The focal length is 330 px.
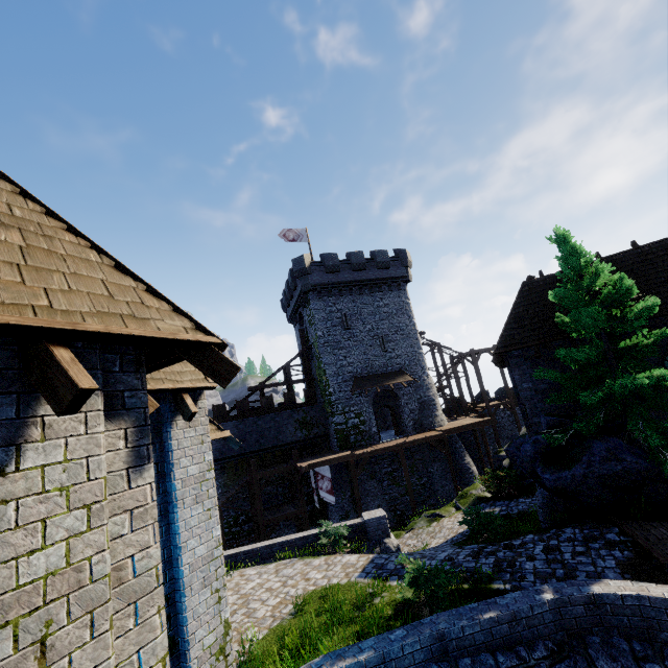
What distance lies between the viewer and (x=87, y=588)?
2.54 m

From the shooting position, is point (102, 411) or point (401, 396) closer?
point (102, 411)

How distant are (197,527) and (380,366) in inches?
952

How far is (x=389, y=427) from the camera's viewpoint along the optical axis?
36188 mm

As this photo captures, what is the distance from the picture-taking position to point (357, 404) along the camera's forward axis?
2830 centimetres

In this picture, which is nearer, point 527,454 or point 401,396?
point 527,454

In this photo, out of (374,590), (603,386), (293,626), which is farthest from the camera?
(603,386)

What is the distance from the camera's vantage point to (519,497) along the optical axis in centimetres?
1783

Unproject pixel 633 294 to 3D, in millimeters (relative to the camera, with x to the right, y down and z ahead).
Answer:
(9674, -1266, 10805)

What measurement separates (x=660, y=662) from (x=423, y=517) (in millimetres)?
14767

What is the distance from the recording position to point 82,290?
3.16 metres

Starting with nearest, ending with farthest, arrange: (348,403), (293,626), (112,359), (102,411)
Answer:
(102,411)
(112,359)
(293,626)
(348,403)

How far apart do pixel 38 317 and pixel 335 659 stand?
7218 millimetres

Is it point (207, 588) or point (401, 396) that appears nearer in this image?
point (207, 588)

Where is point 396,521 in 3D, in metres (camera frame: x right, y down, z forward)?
(4.72, 14.23, 25.36)

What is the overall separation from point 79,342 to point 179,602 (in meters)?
5.66

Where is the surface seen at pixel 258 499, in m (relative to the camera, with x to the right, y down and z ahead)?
(-5.24, 11.46, 23.14)

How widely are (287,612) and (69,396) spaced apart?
31.1ft

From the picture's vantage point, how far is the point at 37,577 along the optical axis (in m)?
2.32

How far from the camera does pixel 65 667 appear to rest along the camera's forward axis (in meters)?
2.32

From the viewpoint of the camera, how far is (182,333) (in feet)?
11.6

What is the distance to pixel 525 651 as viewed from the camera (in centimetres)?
609

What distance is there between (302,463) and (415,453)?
10174mm
